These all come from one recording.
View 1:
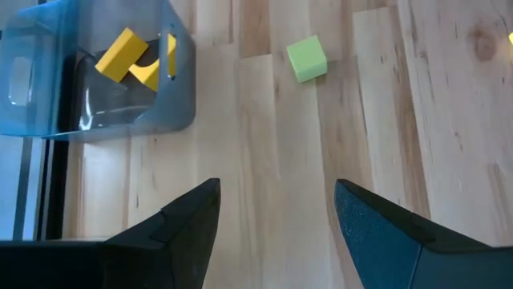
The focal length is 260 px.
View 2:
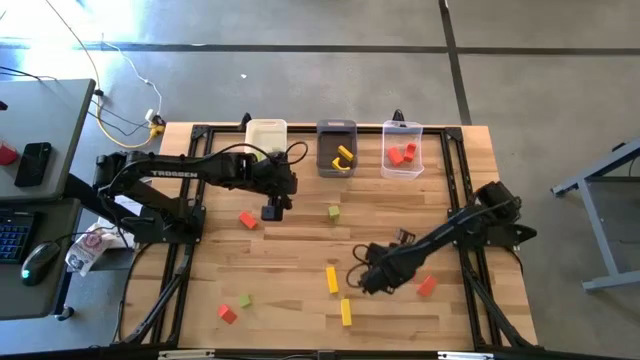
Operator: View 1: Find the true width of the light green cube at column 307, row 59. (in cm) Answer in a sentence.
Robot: Width-wise, the light green cube at column 307, row 59 comes in at 3.2 centimeters.
